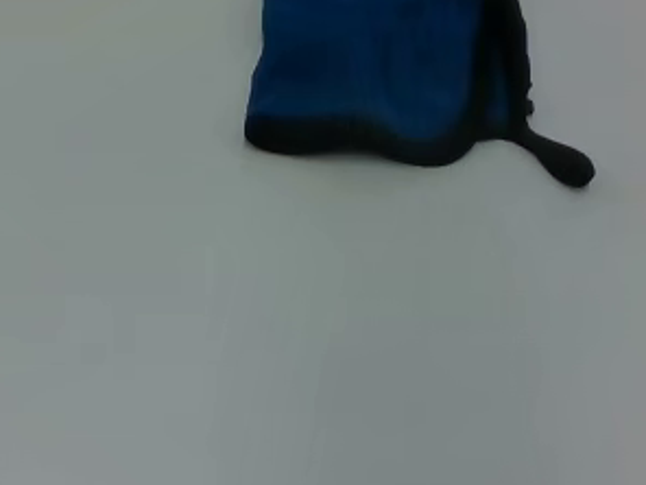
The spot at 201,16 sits 0.616 m from the camera.
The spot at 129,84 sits 0.591 m from the camera.
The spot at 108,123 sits 0.578 m from the camera.
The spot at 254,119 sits 0.572 m from the camera.
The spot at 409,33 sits 0.602 m from the camera.
